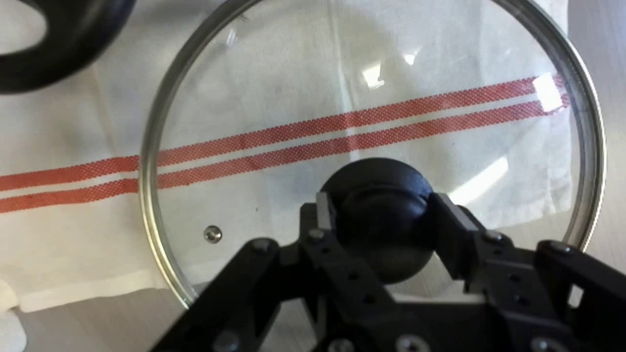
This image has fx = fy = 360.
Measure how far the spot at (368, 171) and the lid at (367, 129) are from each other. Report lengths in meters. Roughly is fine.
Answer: It comes to 0.07 meters.
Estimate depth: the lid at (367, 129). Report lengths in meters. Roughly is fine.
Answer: That's 0.23 meters.
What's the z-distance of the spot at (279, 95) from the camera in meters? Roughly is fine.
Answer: The camera is 0.22 meters from the spot at (279, 95).
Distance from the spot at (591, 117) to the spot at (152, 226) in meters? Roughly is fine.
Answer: It comes to 0.25 meters.
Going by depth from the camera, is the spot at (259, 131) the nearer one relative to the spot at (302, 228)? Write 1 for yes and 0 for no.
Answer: 0
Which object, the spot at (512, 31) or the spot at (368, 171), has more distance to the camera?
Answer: The spot at (512, 31), it's more distant.
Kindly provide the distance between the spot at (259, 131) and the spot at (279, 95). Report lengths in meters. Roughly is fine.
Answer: I get 0.03 meters.
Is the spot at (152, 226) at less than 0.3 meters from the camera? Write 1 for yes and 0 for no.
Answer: 1
